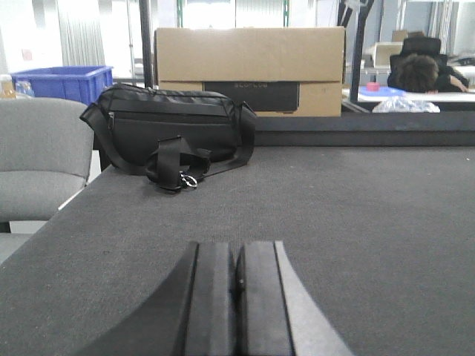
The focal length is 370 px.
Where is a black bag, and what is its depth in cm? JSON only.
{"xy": [152, 133], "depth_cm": 74.0}
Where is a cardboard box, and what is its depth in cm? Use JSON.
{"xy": [272, 66], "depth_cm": 87.1}
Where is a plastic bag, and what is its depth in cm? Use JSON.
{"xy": [395, 104], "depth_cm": 155.3}
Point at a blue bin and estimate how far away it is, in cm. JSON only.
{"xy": [75, 83], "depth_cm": 135.0}
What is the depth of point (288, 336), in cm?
7.1
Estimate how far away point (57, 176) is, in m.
1.111
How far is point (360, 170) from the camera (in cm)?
73.5
